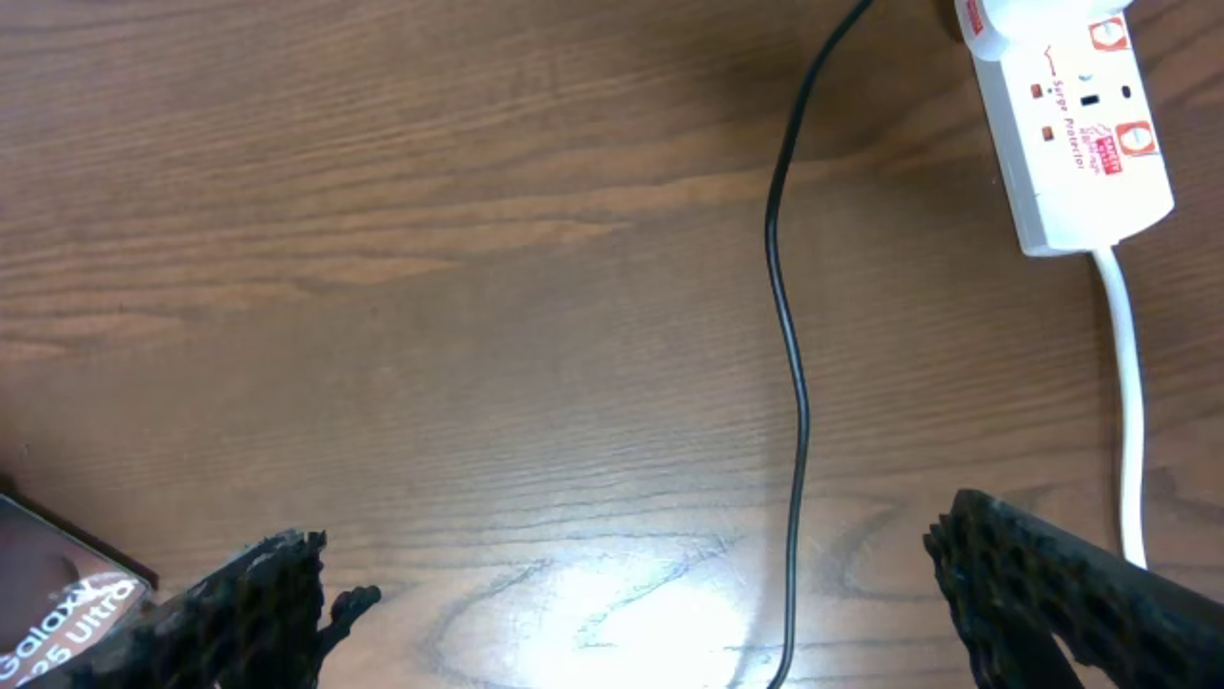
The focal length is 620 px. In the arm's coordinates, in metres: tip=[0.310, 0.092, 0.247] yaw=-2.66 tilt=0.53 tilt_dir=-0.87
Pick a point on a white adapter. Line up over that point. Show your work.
White adapter: pixel (1081, 161)
Where the gripper would land: (664, 442)
Error right in the picture ≈ 0.206 m
Error up in the picture ≈ 0.143 m
Picture right, in the arm's axes = (cos(yaw), sin(yaw)) = (cos(-2.66), sin(-2.66)) = (-0.886, -0.463)
Picture up, in the arm's axes = (-sin(yaw), cos(yaw)) = (0.463, -0.886)
Move = error right × picture right + error up × picture up = 0.206 × (-0.886, -0.463) + 0.143 × (0.463, -0.886) = (-0.116, -0.222) m
New position = tip + move = (0.310, 0.092) + (-0.116, -0.222) = (0.194, -0.130) m
Length of the move = √((-0.116)² + (-0.222)²) = 0.250 m
Lined up before moving (within 0.02 m)? 0.250 ≥ 0.02, so no
